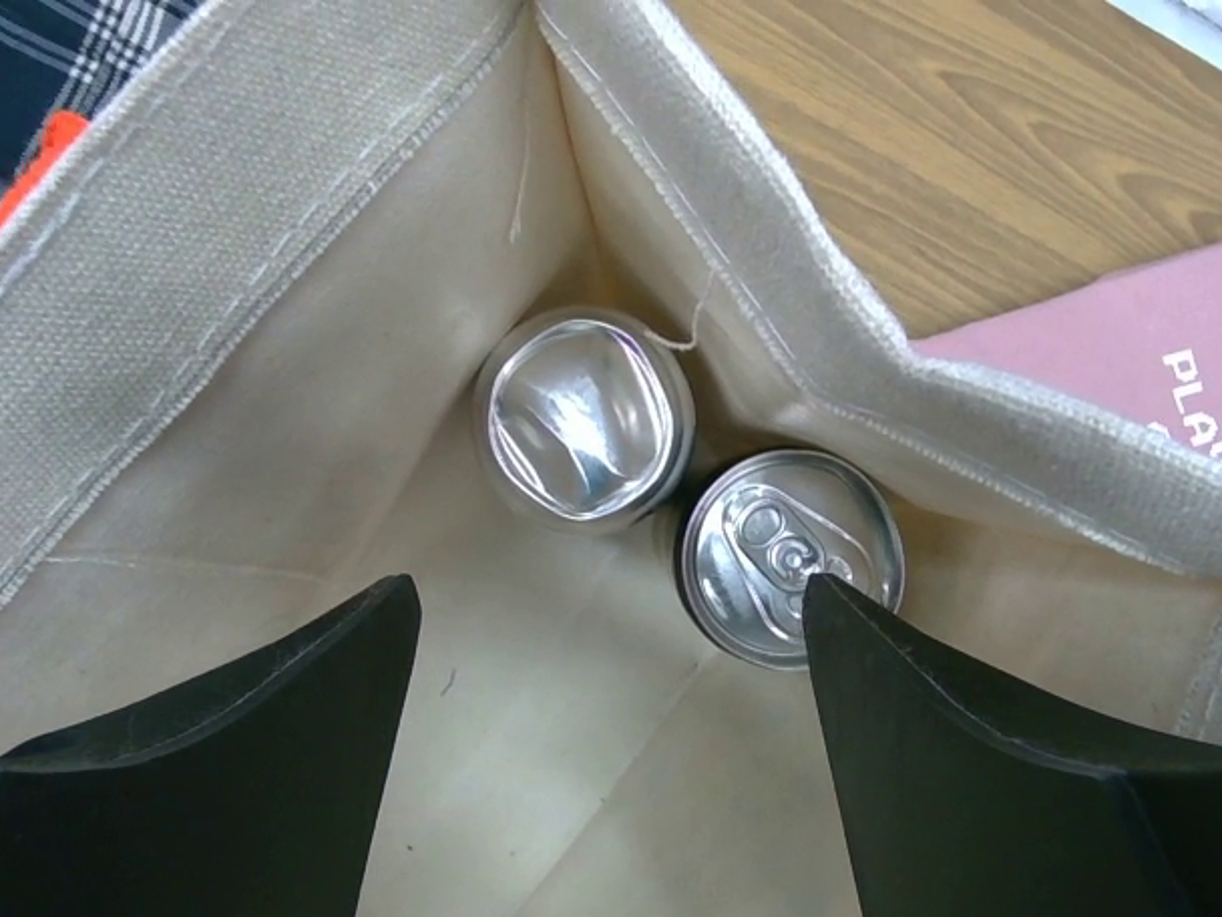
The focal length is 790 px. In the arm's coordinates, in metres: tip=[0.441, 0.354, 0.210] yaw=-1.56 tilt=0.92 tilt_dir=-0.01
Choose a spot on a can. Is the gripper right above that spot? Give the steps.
Can: at (790, 513)
Spot straight below the gripper: (615, 556)
Error right in the image ≈ 0.043 m
Error up in the image ≈ 0.016 m
Image right, in the arm's axes = (cos(yaw), sin(yaw)) = (cos(-1.56), sin(-1.56)) = (0.011, -1.000)
Image up, in the arm's axes = (-sin(yaw), cos(yaw)) = (1.000, 0.011)
Move = error right × image right + error up × image up = 0.043 × (0.011, -1.000) + 0.016 × (1.000, 0.011) = (0.016, -0.043) m
Target = tip + move = (0.441, 0.354) + (0.016, -0.043) = (0.457, 0.311) m
Length of the move = √(0.016² + (-0.043)²) = 0.046 m
Lined up (within 0.02 m)? 0.046 ≥ 0.02, so no
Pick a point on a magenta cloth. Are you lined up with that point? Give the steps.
Magenta cloth: at (1166, 342)
Spot straight below the gripper: (615, 556)
Error right in the image ≈ 0.230 m
Error up in the image ≈ 0.087 m
Image right, in the arm's axes = (cos(yaw), sin(yaw)) = (cos(-1.56), sin(-1.56)) = (0.011, -1.000)
Image up, in the arm's axes = (-sin(yaw), cos(yaw)) = (1.000, 0.011)
Move = error right × image right + error up × image up = 0.230 × (0.011, -1.000) + 0.087 × (1.000, 0.011) = (0.090, -0.229) m
Target = tip + move = (0.441, 0.354) + (0.090, -0.229) = (0.531, 0.125) m
Length of the move = √(0.090² + (-0.229)²) = 0.246 m
Lined up (within 0.02 m)? 0.246 ≥ 0.02, so no
